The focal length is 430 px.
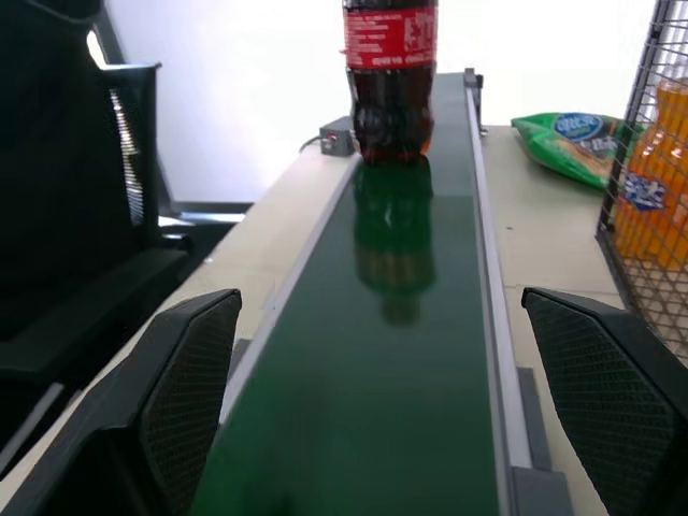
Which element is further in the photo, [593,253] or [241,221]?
[241,221]

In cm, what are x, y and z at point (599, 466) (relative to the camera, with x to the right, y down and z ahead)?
(4.5, 3.6, 7.3)

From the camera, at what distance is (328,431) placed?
0.416 ft

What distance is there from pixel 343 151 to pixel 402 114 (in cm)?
26.7

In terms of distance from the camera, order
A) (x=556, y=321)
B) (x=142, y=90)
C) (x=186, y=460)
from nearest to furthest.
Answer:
(x=186, y=460) < (x=556, y=321) < (x=142, y=90)

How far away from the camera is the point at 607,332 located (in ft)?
0.232

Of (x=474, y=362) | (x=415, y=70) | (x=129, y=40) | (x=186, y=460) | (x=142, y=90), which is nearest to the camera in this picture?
(x=186, y=460)

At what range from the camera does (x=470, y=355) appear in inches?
5.82

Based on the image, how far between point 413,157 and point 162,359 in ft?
0.894

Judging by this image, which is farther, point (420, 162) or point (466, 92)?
point (466, 92)

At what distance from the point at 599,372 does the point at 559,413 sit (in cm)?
1.9

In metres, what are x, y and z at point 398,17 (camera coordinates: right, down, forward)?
(0.034, -0.146, 0.254)

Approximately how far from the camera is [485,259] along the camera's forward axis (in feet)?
0.640

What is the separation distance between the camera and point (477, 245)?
8.09 inches

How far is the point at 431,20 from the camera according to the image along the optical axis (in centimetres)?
26.4

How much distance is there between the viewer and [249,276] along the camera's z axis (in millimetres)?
344

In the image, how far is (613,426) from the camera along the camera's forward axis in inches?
2.70

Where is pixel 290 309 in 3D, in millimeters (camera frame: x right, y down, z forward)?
(-21, 21, 177)

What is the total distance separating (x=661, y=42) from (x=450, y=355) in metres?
0.247

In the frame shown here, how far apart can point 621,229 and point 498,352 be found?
216 mm

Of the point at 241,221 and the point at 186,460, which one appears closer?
the point at 186,460

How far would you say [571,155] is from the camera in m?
0.413

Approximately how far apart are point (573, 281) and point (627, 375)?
0.859 ft
